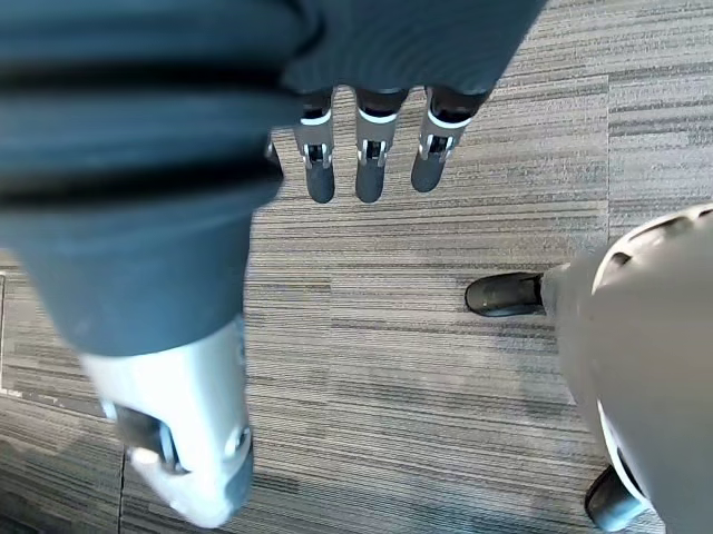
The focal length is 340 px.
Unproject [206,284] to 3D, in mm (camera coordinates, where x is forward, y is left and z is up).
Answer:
(62, 26, -1)

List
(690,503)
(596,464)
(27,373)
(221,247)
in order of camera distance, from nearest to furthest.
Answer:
(221,247)
(690,503)
(596,464)
(27,373)

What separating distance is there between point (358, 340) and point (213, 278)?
22.06 inches

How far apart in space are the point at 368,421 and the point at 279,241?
14.81 inches

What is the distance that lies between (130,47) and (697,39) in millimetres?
764

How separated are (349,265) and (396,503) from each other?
420 millimetres

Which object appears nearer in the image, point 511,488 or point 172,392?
point 172,392

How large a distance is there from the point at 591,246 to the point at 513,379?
23.7 cm

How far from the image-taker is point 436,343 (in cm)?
57.2

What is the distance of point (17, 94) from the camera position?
3.8 centimetres

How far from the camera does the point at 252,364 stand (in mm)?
675

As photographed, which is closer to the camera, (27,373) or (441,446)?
(441,446)

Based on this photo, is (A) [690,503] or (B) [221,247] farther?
(A) [690,503]

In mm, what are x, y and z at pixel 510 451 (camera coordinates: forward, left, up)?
(528, -256, -269)

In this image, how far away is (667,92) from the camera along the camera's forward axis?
485 mm

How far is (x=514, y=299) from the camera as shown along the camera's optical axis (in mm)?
504

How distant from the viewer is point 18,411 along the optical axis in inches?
37.48

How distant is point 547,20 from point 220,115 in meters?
0.704

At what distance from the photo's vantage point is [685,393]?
0.148 meters

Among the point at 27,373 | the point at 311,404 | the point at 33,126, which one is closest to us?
the point at 33,126

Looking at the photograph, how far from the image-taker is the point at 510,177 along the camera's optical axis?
546 mm

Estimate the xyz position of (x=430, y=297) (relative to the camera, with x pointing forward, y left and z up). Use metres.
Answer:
(0.577, -0.143, -0.030)

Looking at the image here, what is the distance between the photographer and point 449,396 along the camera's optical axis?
0.562m
